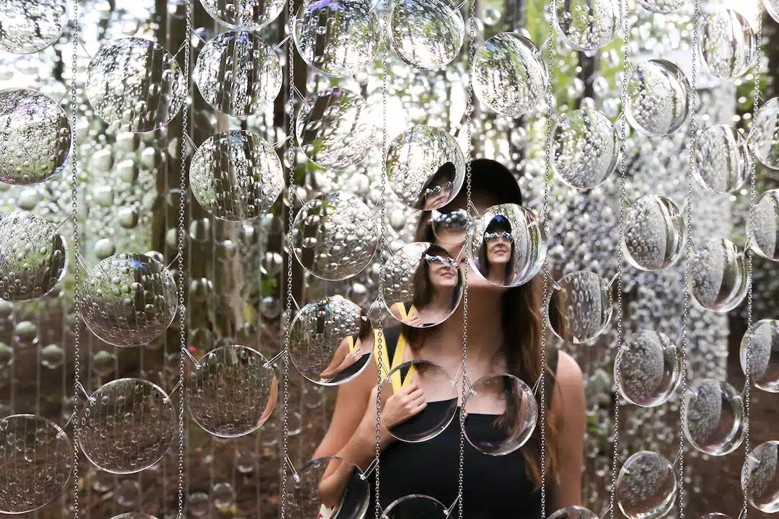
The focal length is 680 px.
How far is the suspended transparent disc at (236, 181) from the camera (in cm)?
62.4
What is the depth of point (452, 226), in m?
0.748
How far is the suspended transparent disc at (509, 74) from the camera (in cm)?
68.4
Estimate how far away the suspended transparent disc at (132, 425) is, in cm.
60.9
